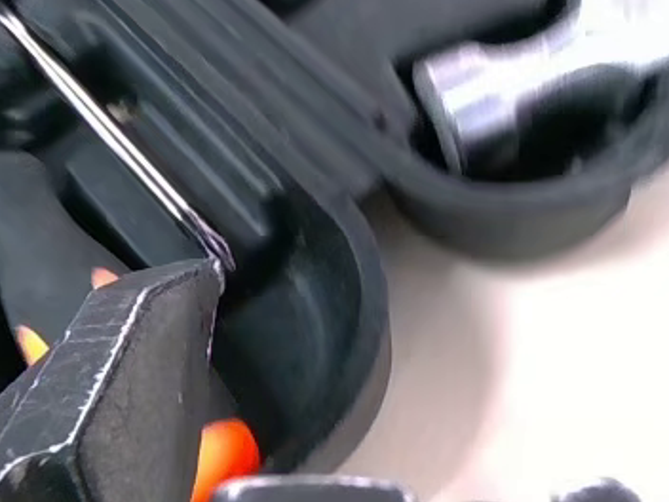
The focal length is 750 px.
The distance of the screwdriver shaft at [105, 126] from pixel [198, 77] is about 2.3 cm.
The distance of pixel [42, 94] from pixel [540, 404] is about 11.6 cm.
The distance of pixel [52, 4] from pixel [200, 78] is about 4.6 cm.
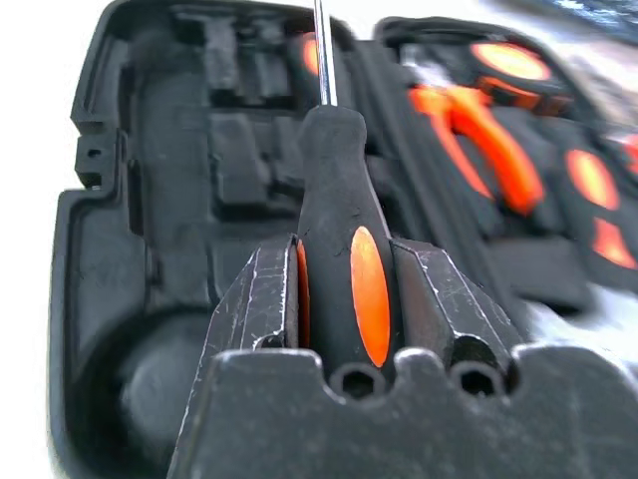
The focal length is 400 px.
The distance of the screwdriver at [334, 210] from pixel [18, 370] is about 12.1 cm.
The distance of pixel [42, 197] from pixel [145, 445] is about 11.5 cm.
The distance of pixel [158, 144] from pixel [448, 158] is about 13.5 cm.
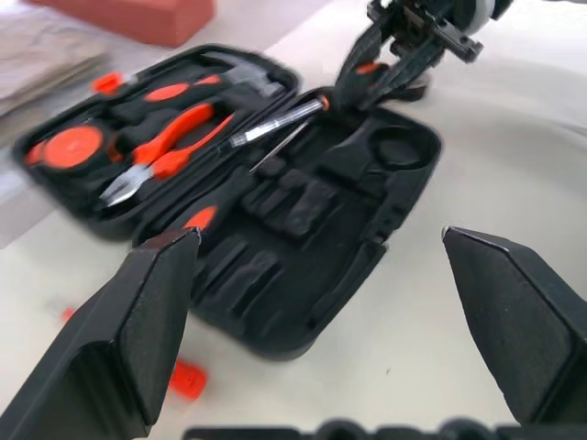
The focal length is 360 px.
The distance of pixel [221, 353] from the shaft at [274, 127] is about 18.4 cm.
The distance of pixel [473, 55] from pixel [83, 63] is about 37.2 cm.
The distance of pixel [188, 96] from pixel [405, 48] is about 19.8 cm.
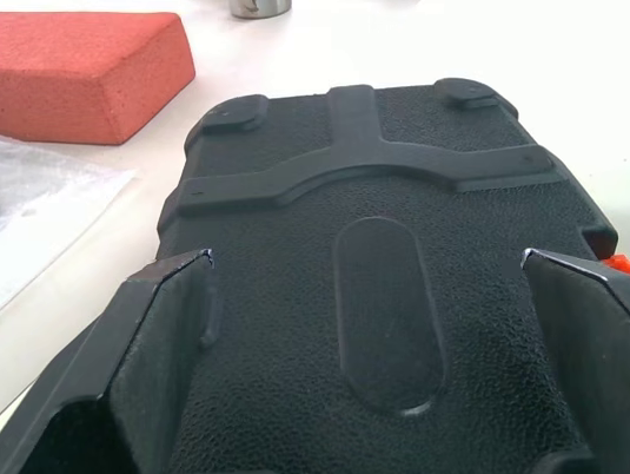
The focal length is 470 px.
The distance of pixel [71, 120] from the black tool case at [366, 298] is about 25.2 cm.
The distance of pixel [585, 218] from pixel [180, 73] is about 30.1 cm.
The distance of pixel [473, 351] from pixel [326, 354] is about 3.4 cm.
